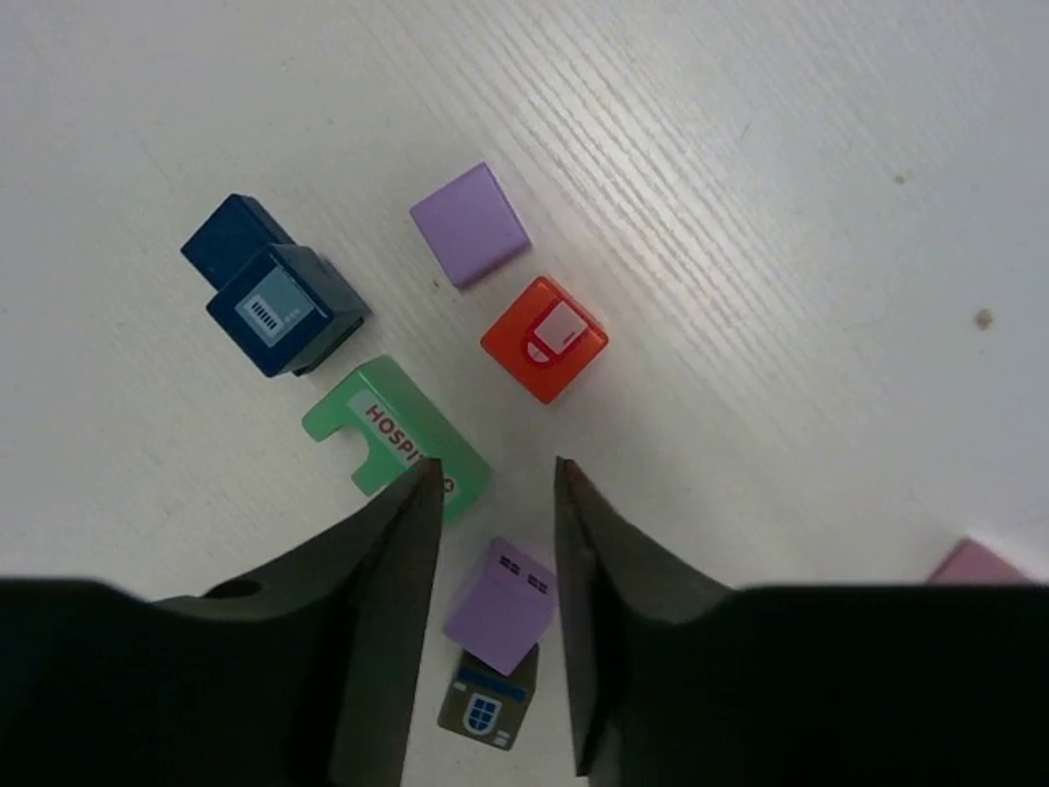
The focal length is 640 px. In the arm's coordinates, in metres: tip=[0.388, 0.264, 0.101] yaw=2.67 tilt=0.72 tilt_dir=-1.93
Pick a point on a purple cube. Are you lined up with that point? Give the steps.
Purple cube: at (500, 615)
Going straight down, the gripper lands at: (530, 407)
Offset right in the image ≈ -0.008 m
Offset up in the image ≈ -0.069 m
Image right, in the arm's axes = (cos(yaw), sin(yaw)) = (cos(2.67), sin(2.67)) = (-0.891, 0.454)
Image up, in the arm's axes = (-sin(yaw), cos(yaw)) = (-0.454, -0.891)
Move = offset right × image right + offset up × image up = -0.008 × (-0.891, 0.454) + (-0.069) × (-0.454, -0.891) = (0.038, 0.058) m
Target = tip + move = (0.388, 0.264) + (0.038, 0.058) = (0.426, 0.322) m
Length of the move = √(0.038² + 0.058²) = 0.069 m
Lined up (within 0.02 m)? 0.069 ≥ 0.02, so no
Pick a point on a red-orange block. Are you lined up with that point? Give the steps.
Red-orange block: at (544, 340)
Going straight down, the gripper lands at: (530, 407)
Offset right in the image ≈ 0.006 m
Offset up in the image ≈ 0.027 m
Image right, in the arm's axes = (cos(yaw), sin(yaw)) = (cos(2.67), sin(2.67)) = (-0.891, 0.454)
Image up, in the arm's axes = (-sin(yaw), cos(yaw)) = (-0.454, -0.891)
Move = offset right × image right + offset up × image up = 0.006 × (-0.891, 0.454) + 0.027 × (-0.454, -0.891) = (-0.018, -0.021) m
Target = tip + move = (0.388, 0.264) + (-0.018, -0.021) = (0.370, 0.243) m
Length of the move = √((-0.018)² + (-0.021)²) = 0.028 m
Lined up (within 0.02 m)? 0.028 ≥ 0.02, so no
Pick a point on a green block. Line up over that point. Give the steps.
Green block: at (377, 400)
Going straight down, the gripper lands at: (530, 407)
Offset right in the image ≈ -0.048 m
Offset up in the image ≈ 0.006 m
Image right, in the arm's axes = (cos(yaw), sin(yaw)) = (cos(2.67), sin(2.67)) = (-0.891, 0.454)
Image up, in the arm's axes = (-sin(yaw), cos(yaw)) = (-0.454, -0.891)
Move = offset right × image right + offset up × image up = -0.048 × (-0.891, 0.454) + 0.006 × (-0.454, -0.891) = (0.040, -0.027) m
Target = tip + move = (0.388, 0.264) + (0.040, -0.027) = (0.428, 0.237) m
Length of the move = √(0.040² + (-0.027)²) = 0.048 m
Lined up before moving (within 0.02 m)? 0.048 ≥ 0.02, so no
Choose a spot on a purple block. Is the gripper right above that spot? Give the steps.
Purple block: at (467, 222)
Going straight down, the gripper lands at: (530, 407)
Offset right in the image ≈ -0.020 m
Offset up in the image ≈ 0.064 m
Image right, in the arm's axes = (cos(yaw), sin(yaw)) = (cos(2.67), sin(2.67)) = (-0.891, 0.454)
Image up, in the arm's axes = (-sin(yaw), cos(yaw)) = (-0.454, -0.891)
Move = offset right × image right + offset up × image up = -0.020 × (-0.891, 0.454) + 0.064 × (-0.454, -0.891) = (-0.011, -0.066) m
Target = tip + move = (0.388, 0.264) + (-0.011, -0.066) = (0.377, 0.198) m
Length of the move = √((-0.011)² + (-0.066)²) = 0.067 m
Lined up (within 0.02 m)? 0.067 ≥ 0.02, so no
